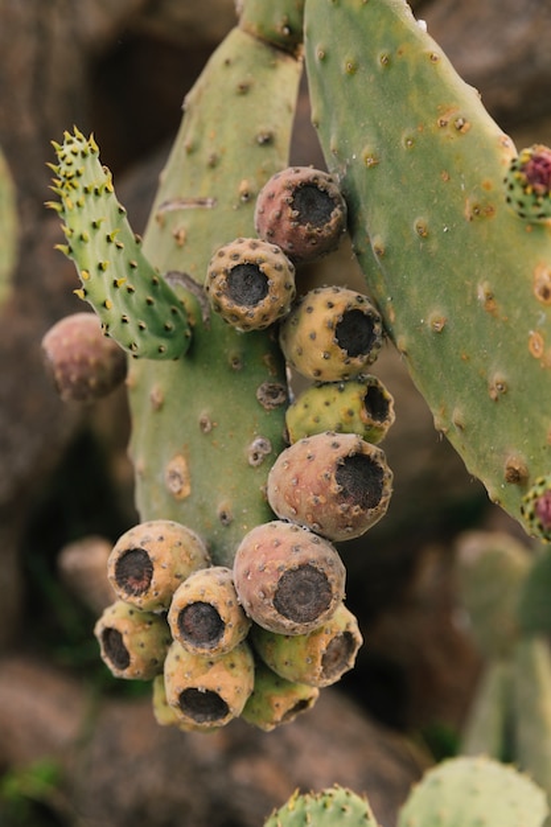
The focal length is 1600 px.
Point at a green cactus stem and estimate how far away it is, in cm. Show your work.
Pixel: (223, 365)
Edges: (216, 563), (235, 32)
Size in pixels = √((235 − 216)² + (563 − 32)²) = 531 px
Real size ≈ 24.0 cm
Distance from the camera = focal length × real size ÷ size in pixels = 1600 × 24.0 ÷ 531 = 72.3 cm
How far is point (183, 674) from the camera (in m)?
0.649
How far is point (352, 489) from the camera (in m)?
0.629
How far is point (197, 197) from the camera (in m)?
0.729
